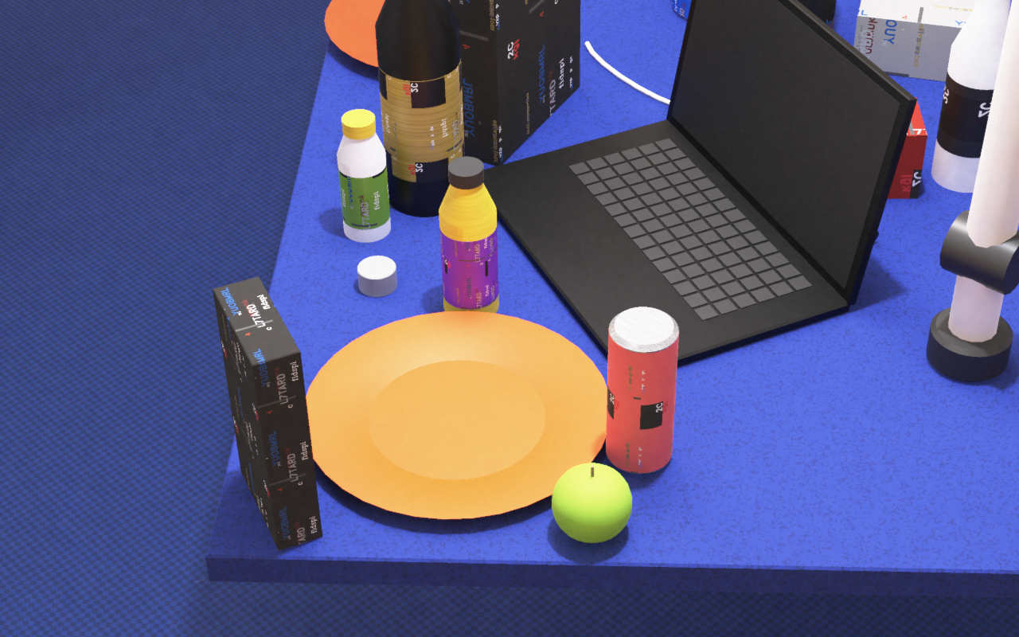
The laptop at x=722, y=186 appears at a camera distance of 1.69m.
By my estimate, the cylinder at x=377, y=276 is 1.57m from the camera.
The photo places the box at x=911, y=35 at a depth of 1.83m.
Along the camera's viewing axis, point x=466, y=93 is 1.71m out.
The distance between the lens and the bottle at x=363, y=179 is 1.60m.
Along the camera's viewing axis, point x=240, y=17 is 3.62m out.
